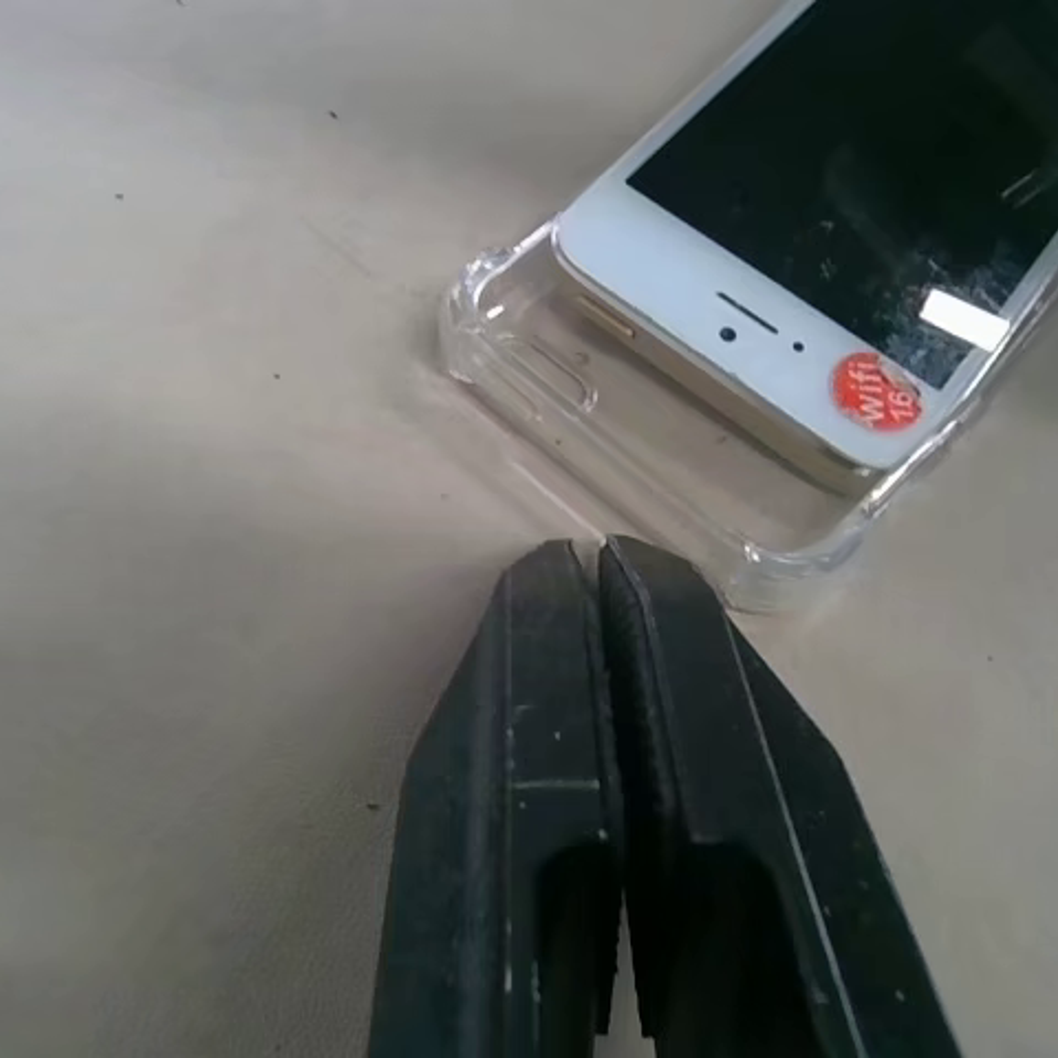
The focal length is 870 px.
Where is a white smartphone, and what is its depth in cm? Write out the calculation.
Location: (836, 230)
Opposite edges: (750, 40), (1055, 273)
Apparent span = sqrt((1055 - 750)^2 + (273 - 40)^2) = 384 px
True span ≈ 5.5 cm
Depth = focal length * true span / apparent span = 870 * 5.5 / 384 = 12.5 cm
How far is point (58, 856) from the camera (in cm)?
8.6
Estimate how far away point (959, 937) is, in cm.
8.8
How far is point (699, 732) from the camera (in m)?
0.062
